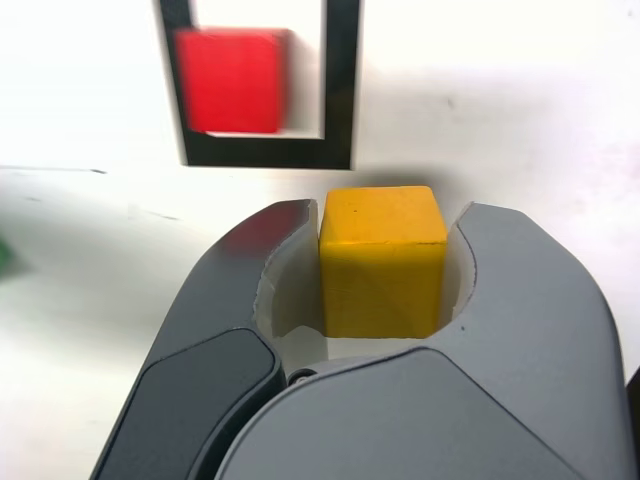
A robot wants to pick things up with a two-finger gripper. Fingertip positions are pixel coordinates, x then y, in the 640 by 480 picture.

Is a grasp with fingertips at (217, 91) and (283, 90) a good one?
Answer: No

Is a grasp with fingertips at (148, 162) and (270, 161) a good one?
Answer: No

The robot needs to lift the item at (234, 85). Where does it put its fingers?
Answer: [[180, 72], [319, 81]]

